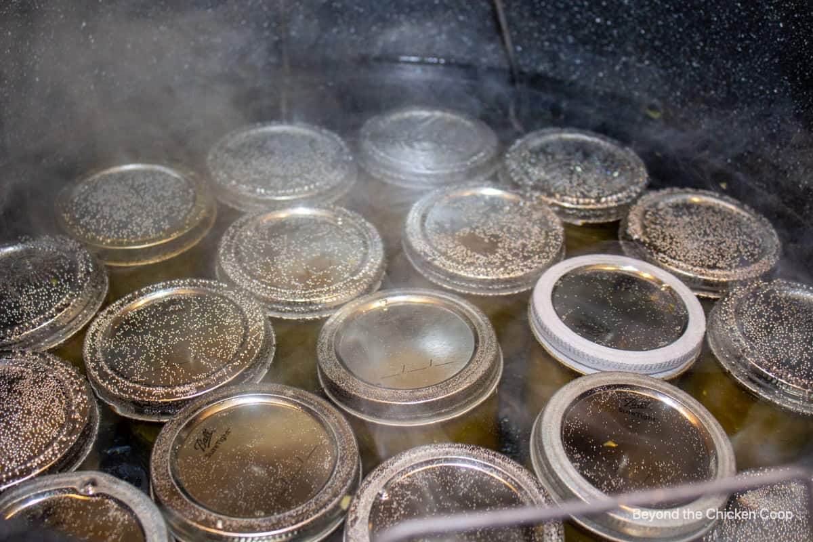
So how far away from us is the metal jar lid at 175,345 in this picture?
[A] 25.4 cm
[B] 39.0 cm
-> B
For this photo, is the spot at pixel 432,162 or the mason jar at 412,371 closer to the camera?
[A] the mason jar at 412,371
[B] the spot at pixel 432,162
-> A
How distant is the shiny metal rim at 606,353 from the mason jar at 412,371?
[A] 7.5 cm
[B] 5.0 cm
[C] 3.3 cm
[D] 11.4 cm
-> A
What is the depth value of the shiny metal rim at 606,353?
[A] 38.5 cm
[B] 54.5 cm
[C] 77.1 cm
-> A
